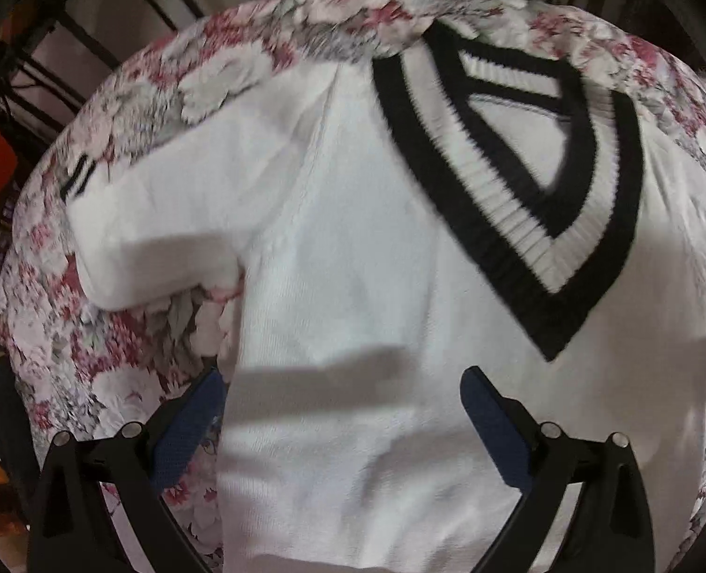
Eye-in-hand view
- farther object (point (161, 265) | point (422, 520)): point (161, 265)
- point (374, 87) depth: 6.7 inches
- farther of point (377, 524) and point (340, 116): point (340, 116)
- point (199, 195) depth estimate: 7.2 inches
- distance camera to point (365, 170): 6.4 inches
